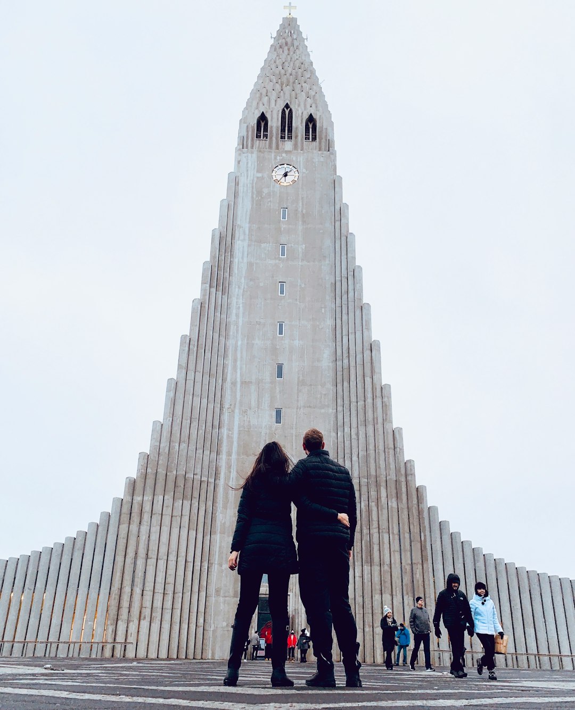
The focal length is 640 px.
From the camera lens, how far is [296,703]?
10.3 ft

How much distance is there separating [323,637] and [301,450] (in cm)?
1875

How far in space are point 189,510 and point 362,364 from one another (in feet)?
28.1

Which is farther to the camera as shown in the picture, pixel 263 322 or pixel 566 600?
pixel 263 322

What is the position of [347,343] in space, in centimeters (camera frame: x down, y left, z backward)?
(-47, -241, -2586)

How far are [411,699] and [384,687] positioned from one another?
1677 millimetres

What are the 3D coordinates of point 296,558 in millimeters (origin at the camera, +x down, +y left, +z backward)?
(1583, -68, -4992)

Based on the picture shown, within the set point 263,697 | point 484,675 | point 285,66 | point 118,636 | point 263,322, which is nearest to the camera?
point 263,697

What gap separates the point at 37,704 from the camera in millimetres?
2854

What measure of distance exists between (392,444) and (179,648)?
10044 mm

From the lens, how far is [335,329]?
86.8 ft

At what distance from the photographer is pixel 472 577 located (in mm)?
22266

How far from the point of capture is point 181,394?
24250mm

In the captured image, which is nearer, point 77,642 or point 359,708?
point 359,708

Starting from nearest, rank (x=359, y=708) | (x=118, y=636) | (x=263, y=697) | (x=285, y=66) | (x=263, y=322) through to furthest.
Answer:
1. (x=359, y=708)
2. (x=263, y=697)
3. (x=118, y=636)
4. (x=263, y=322)
5. (x=285, y=66)

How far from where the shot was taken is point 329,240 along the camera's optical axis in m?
28.4

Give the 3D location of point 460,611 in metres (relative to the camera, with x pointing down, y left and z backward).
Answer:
(3.66, -2.47, -9.15)

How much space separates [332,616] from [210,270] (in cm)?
2288

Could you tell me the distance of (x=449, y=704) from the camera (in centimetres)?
322

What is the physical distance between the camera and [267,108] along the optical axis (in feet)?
103

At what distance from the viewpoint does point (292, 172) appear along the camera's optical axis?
97.9 feet

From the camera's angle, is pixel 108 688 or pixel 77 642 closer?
pixel 108 688

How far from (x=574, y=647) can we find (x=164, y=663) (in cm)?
1556
